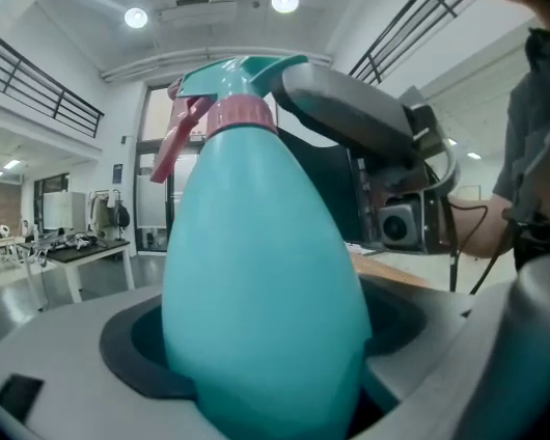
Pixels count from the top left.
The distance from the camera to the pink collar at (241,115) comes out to 6 cm.
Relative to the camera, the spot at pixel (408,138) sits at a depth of 6 cm.
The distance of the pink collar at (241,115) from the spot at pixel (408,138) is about 9 cm.
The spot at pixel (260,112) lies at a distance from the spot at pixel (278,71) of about 4 cm.
